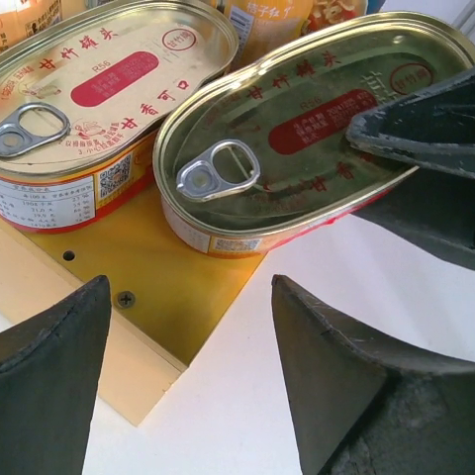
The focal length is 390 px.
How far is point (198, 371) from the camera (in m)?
0.494
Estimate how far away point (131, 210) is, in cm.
18.2
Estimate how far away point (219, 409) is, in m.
0.477
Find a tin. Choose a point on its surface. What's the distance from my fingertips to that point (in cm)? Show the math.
Where the fingertips would meet: at (190, 286), depth ≈ 14.9 cm
Tin: at (55, 121), depth ≈ 15.2 cm
Forward = object depth - fingertip depth = 15.2 - 14.9 = 0.3 cm
Right of the fingertips ≈ -5.3 cm
Down from the fingertips ≈ -6.5 cm
Total distance = sqrt(forward^2 + right^2 + down^2) = sqrt(0.3^2 + (-5.3)^2 + (-6.5)^2) = 8.4 cm
